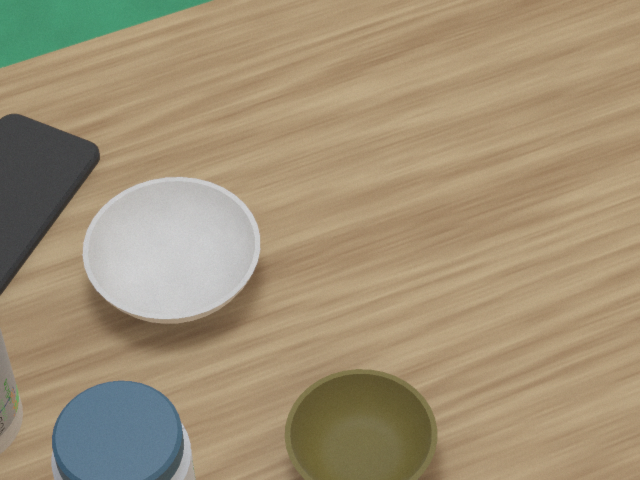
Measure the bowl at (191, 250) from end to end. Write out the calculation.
Actual span ≈ 10.0 cm
Edges: (83, 250), (259, 250)
Apparent span = 259 - 83 = 176 px
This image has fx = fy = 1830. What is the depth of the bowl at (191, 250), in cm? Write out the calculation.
Distance = focal length · actual span / apparent span = 1830 · 10.0 / 176 = 104.0 cm
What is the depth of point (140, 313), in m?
1.010
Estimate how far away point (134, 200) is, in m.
1.066
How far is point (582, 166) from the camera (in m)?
1.105
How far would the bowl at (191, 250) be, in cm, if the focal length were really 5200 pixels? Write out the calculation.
Distance = focal length · actual span / apparent span = 5200 · 10.0 / 176 = 295.5 cm
